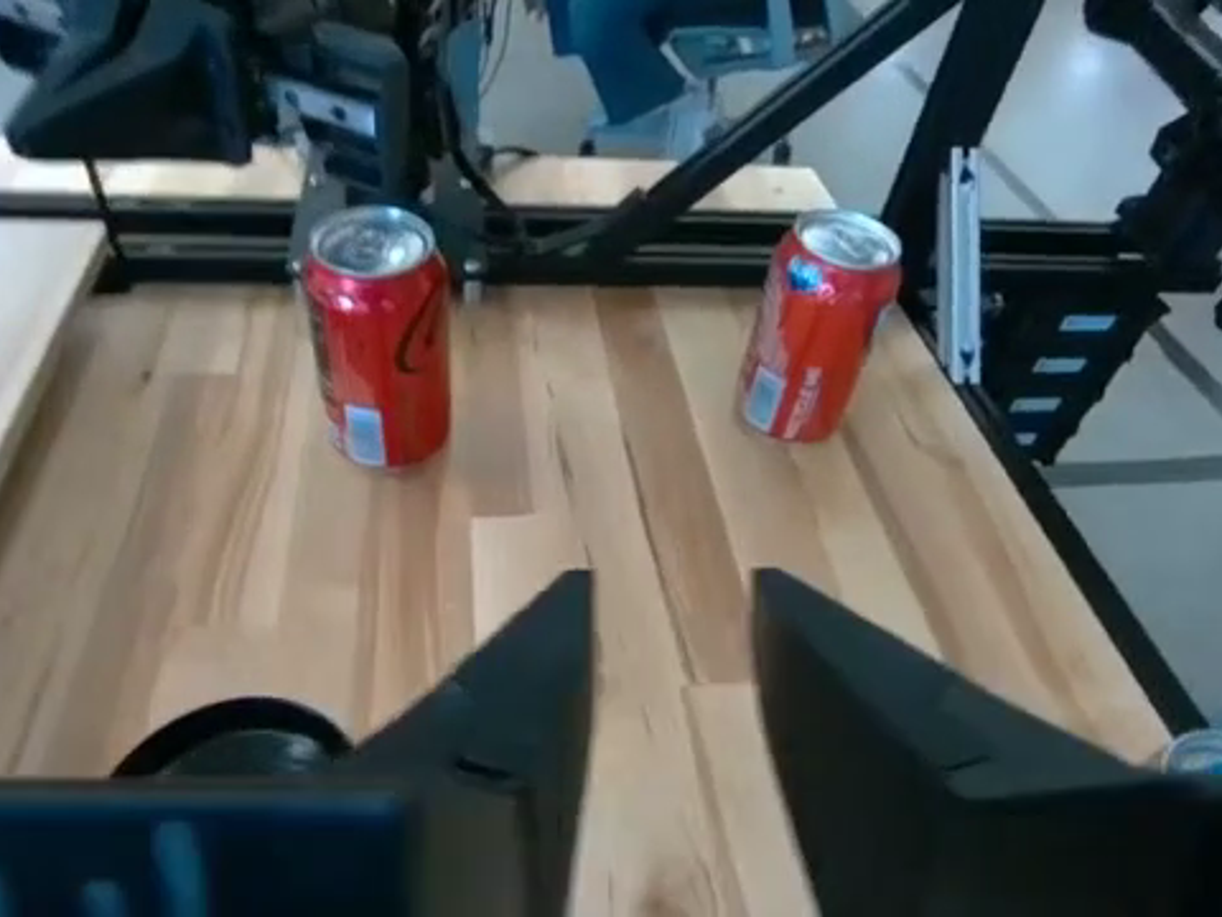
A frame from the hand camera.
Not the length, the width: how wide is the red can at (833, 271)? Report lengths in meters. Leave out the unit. 0.058
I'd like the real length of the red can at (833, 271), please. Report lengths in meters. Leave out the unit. 0.126
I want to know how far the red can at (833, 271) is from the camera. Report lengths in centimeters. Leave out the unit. 40.0
